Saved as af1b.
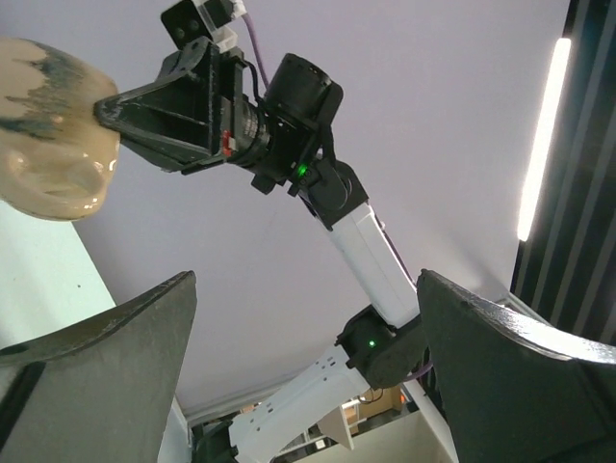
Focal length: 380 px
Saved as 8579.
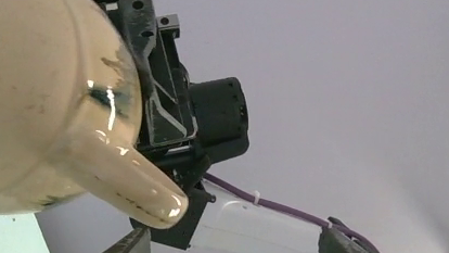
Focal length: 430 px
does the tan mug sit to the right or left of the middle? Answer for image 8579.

Left.

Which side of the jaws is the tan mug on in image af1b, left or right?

Left.

